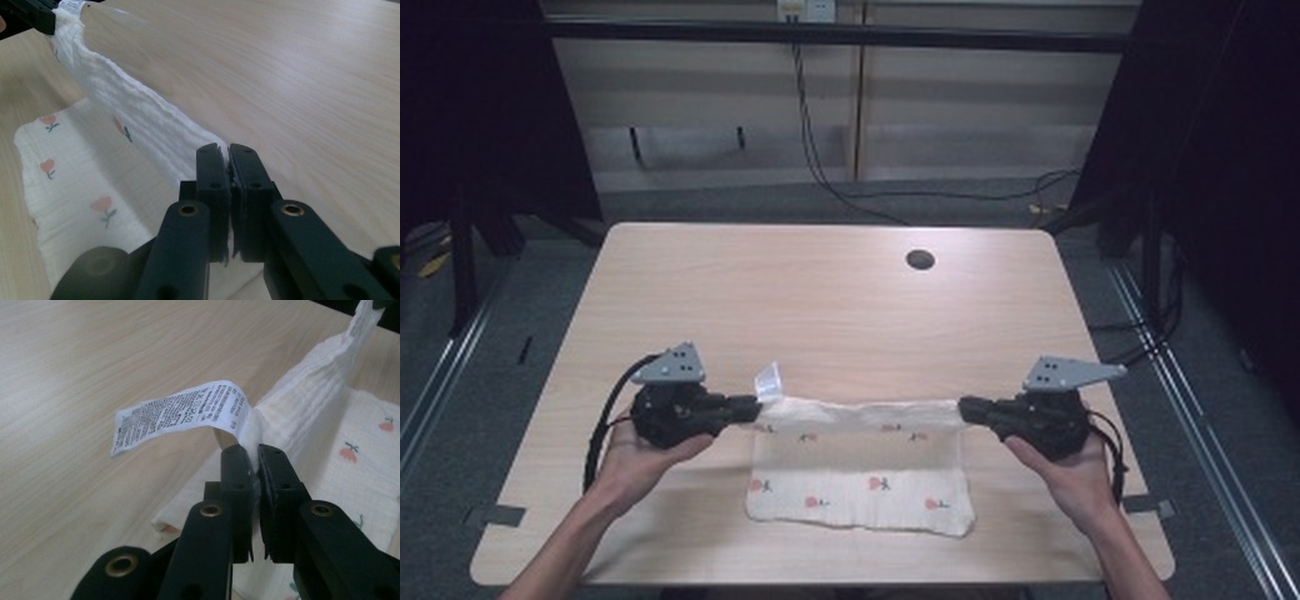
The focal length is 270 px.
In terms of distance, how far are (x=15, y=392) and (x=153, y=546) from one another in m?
0.200

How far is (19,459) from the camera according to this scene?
218 mm

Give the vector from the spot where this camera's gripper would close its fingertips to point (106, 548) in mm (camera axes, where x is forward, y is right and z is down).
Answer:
(69, -80, 56)

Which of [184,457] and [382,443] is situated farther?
[382,443]

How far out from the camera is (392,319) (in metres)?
0.444

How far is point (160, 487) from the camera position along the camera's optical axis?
212 millimetres

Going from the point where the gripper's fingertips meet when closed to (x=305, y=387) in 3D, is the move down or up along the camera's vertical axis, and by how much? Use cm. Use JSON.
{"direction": "up", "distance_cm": 4.9}

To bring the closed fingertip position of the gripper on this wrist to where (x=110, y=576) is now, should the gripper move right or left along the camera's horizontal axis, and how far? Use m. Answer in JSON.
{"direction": "left", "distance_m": 0.038}

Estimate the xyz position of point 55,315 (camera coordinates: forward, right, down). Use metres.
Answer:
(0.357, -0.180, -0.169)

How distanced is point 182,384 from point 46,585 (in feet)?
0.683

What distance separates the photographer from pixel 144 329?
357mm

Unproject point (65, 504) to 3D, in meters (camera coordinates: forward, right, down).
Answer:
(0.198, -0.093, 0.038)

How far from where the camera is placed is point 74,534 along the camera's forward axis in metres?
0.185

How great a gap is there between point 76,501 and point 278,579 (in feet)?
0.487

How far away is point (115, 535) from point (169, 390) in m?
0.156

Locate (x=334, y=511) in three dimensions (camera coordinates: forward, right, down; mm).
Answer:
(67, 35, 16)

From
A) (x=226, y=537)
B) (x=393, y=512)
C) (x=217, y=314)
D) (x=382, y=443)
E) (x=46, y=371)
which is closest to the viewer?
(x=226, y=537)

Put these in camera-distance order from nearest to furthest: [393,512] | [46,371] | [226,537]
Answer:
[226,537] < [393,512] < [46,371]

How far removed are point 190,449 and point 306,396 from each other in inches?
4.21

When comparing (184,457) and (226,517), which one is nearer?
(226,517)

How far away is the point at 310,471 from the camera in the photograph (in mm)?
231

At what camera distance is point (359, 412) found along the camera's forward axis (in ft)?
0.942

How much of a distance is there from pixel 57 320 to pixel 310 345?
1.093 ft

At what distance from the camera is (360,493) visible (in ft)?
0.723

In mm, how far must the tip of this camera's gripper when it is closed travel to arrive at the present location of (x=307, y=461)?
148

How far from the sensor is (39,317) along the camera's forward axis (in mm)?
350

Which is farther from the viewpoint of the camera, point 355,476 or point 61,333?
point 61,333
